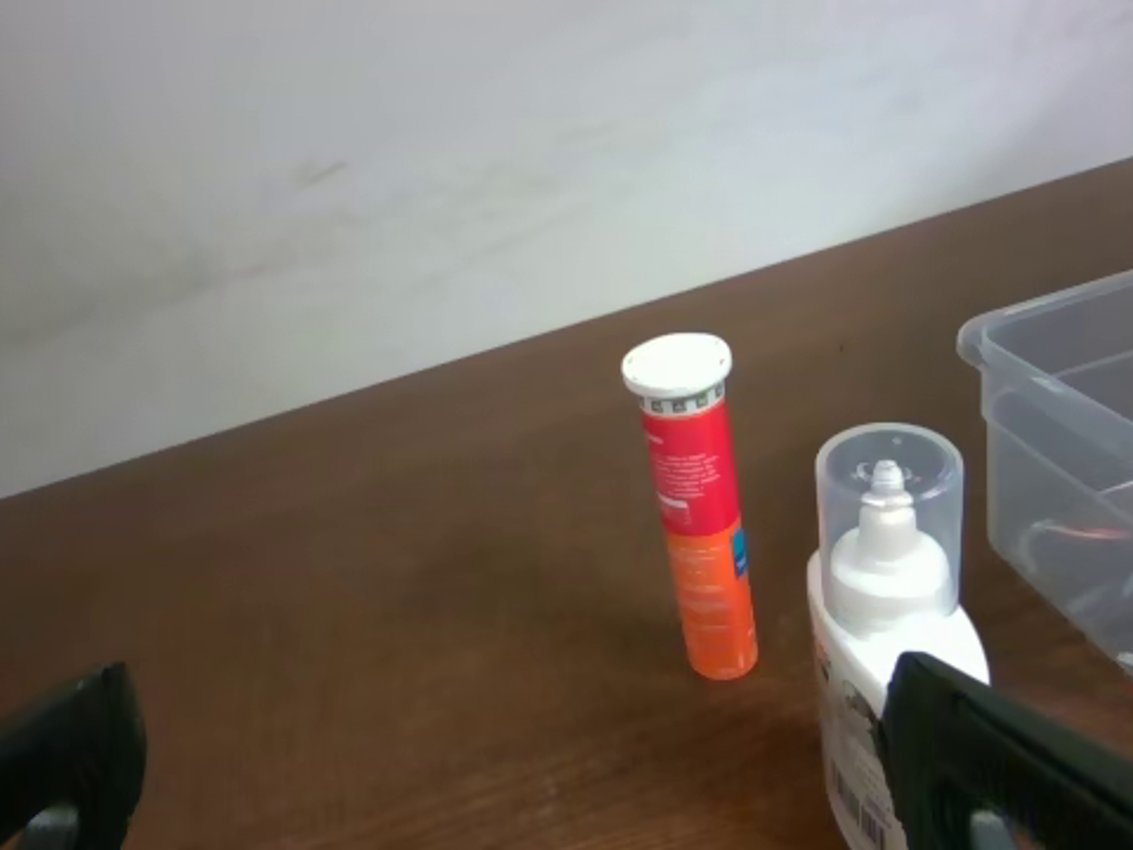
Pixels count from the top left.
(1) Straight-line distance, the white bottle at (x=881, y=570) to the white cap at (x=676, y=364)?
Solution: 8.9 cm.
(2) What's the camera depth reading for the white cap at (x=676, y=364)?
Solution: 24.0 cm.
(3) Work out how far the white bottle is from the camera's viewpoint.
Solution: 17.8 cm.
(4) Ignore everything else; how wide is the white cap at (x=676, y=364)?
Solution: 3.4 cm.
